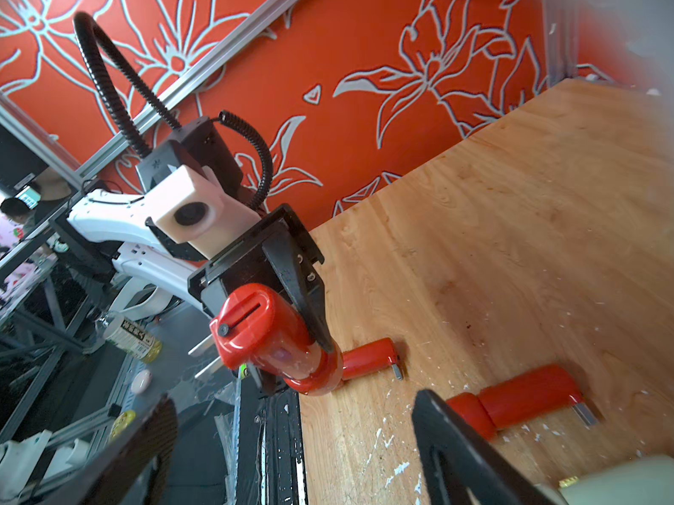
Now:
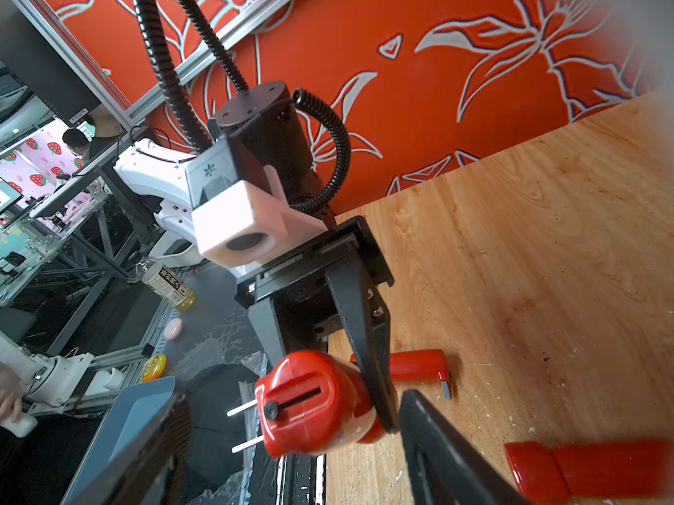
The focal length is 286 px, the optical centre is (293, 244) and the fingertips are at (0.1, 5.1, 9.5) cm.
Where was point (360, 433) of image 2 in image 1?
[306, 366]
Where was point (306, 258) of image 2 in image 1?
[247, 241]
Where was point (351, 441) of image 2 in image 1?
[298, 372]
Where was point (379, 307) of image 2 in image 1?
[311, 273]
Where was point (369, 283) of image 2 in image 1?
[300, 252]
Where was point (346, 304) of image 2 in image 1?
[281, 267]
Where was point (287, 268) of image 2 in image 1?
[231, 253]
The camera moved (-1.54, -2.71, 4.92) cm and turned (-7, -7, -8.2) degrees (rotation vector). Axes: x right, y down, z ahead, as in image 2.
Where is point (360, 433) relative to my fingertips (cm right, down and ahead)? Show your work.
Match in image 1: (306, 366)
Lens distortion: small
Corrected for the turn = (306, 366) rotated by (7, 7, 8.2) degrees = (325, 331)
Parallax in y = 331 - 433 = -102 px
Pixels from centre = 331 - 244 = 87 px
Depth = (focal length * move down - pixels from centre * move ahead) / parallax = (286 * (-2.71) - 87 * 4.92) / (-102) = (-775.06 - 428.04) / (-102) = -1203.1 / (-102) = 11.8 cm
Right of the camera: about 2.7 cm
Down from the camera: about 7.3 cm
Offset = (right, down, depth) - fingertips = (2.7, 7.3, 11.8) - (0.1, 5.1, 9.5) = (2.6, 2.2, 2.3) cm
Between the fingers? no
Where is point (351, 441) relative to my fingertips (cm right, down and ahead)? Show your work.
Match in image 1: (298, 372)
Lens distortion: small
Corrected for the turn = (298, 372) rotated by (7, 7, 8.2) degrees = (317, 335)
Parallax in y = 335 - 441 = -106 px
Pixels from centre = 335 - 244 = 91 px
Depth = (focal length * move down - pixels from centre * move ahead) / parallax = (286 * (-2.71) - 91 * 4.92) / (-106) = (-775.06 - 447.72) / (-106) = -1222.78 / (-106) = 11.5 cm
Right of the camera: about 2.3 cm
Down from the camera: about 7.4 cm
Offset = (right, down, depth) - fingertips = (2.3, 7.4, 11.5) - (0.1, 5.1, 9.5) = (2.2, 2.3, 2.0) cm
Between the fingers? no
